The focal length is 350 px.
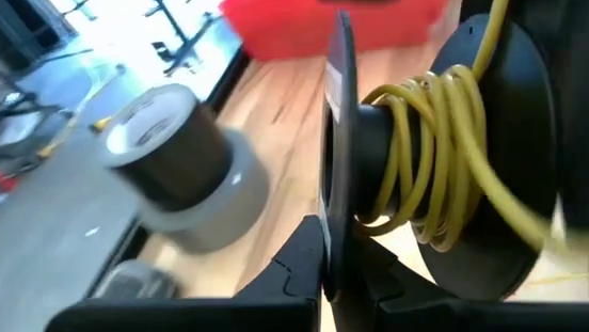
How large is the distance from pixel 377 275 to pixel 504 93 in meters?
0.057

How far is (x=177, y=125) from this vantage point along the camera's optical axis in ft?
0.943

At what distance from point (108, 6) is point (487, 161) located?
14.405 feet

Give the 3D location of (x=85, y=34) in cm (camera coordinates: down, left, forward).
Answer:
(-143.4, 228.0, 372.6)

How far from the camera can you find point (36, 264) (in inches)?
69.45

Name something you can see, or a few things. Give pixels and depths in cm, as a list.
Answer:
- black spool [516,121]: 8.4 cm

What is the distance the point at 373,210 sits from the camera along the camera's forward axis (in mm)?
102

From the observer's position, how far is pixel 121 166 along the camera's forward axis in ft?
0.922

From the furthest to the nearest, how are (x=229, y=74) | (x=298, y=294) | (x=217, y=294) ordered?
(x=229, y=74) > (x=217, y=294) > (x=298, y=294)

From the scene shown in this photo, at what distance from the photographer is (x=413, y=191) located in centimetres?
9.6

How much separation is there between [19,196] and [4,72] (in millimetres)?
1365

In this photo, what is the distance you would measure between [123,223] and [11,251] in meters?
0.818

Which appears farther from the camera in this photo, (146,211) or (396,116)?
(146,211)

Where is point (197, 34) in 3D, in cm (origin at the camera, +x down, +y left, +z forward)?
(-115.7, 85.4, 305.5)

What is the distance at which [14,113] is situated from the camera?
3.000 m

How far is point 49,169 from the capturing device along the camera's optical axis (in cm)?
243.0

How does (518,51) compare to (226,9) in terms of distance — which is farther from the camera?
(226,9)

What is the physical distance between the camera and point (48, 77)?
375.6 cm
